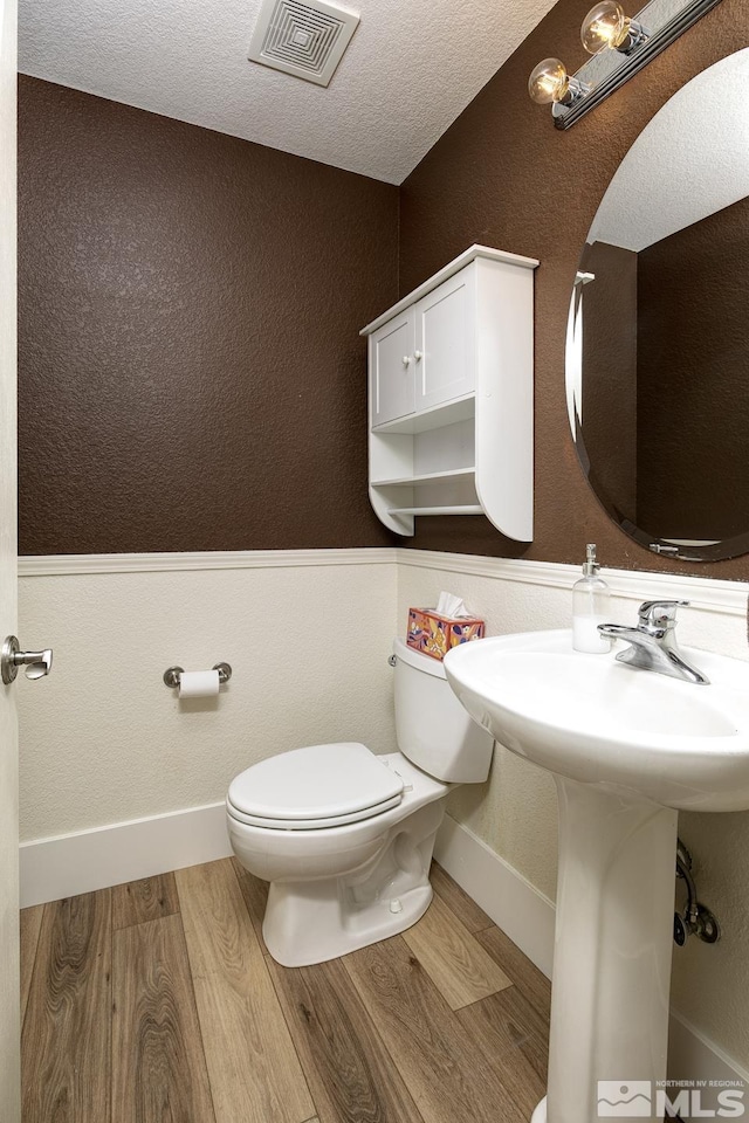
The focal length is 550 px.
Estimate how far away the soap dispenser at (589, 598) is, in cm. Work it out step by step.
Edges: (588, 544), (592, 654)
Actual size ≈ 22.8 cm
Size in the image = √((592 − 588)² + (654 − 544)²) = 110 px
Depth = focal length × actual size / size in the image = 550 × 22.8 / 110 = 114.0 cm
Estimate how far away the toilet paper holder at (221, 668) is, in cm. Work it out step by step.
Edges: (162, 678), (232, 673)
Actual size ≈ 23.1 cm
Size in the image = √((232 − 162)² + (678 − 673)²) = 70 px
Depth = focal length × actual size / size in the image = 550 × 23.1 / 70 = 181.5 cm
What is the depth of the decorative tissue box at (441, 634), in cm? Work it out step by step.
Edges: (407, 621), (484, 636)
Actual size ≈ 23.0 cm
Size in the image = √((484 − 407)² + (636 − 621)²) = 78 px
Depth = focal length × actual size / size in the image = 550 × 23.0 / 78 = 162.2 cm
